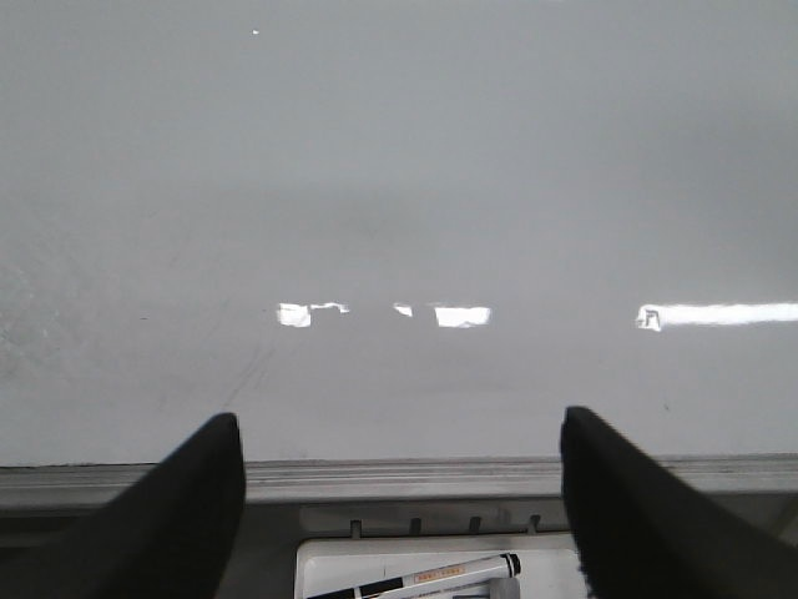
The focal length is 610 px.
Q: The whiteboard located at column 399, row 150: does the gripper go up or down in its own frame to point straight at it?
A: up
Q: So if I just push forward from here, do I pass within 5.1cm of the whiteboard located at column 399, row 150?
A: yes
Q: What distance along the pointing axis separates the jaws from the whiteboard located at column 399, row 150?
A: 7.8in
